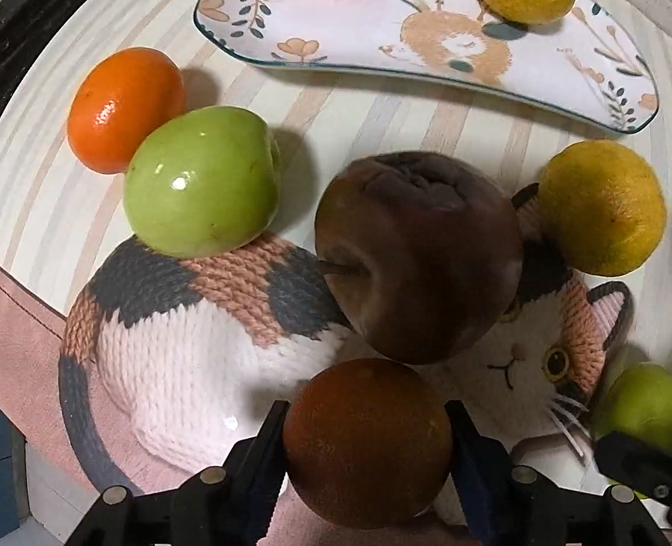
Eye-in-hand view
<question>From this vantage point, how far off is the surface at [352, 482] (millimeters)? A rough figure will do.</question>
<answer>78</answer>
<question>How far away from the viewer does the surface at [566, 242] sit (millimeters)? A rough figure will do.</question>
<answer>116</answer>
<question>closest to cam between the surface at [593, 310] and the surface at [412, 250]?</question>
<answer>surface at [412, 250]</answer>
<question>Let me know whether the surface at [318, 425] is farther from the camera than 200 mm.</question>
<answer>No</answer>
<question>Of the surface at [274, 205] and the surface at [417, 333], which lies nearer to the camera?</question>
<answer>surface at [417, 333]</answer>
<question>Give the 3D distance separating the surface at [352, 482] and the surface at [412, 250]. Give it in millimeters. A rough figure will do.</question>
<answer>60</answer>
